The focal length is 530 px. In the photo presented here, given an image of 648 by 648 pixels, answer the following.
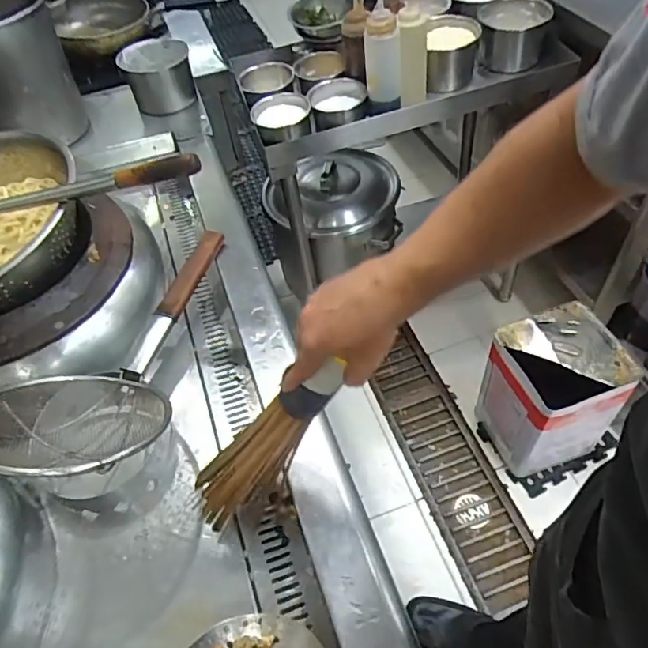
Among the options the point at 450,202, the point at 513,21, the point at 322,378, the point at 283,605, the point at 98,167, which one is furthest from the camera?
the point at 513,21

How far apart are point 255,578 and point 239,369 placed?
30.0 centimetres

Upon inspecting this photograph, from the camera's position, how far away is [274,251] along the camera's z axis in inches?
77.02

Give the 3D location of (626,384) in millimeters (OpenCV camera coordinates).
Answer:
(636, 127, 1123)

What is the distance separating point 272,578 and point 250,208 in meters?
1.620

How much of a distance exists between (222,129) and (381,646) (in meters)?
1.255

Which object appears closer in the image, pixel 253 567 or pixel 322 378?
pixel 322 378

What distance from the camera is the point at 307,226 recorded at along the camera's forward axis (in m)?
1.323

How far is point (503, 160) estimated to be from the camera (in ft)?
1.250

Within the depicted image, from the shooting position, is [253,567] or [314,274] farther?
[314,274]

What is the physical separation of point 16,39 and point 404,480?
1289mm

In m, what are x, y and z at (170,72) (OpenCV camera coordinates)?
(-0.313, -0.512, 1.085)

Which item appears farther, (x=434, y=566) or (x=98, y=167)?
(x=434, y=566)

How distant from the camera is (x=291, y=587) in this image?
618mm

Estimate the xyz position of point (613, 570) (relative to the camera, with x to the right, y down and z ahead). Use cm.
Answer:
(17.4, 14.8, 32.1)

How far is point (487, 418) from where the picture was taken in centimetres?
146.5

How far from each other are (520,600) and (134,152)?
4.293 ft

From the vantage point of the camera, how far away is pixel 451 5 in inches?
48.91

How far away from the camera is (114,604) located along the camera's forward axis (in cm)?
62.3

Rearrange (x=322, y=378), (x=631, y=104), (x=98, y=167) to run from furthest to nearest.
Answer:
1. (x=98, y=167)
2. (x=322, y=378)
3. (x=631, y=104)

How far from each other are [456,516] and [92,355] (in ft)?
3.272

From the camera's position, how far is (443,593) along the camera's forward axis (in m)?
1.249

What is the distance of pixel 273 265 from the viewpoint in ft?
6.159
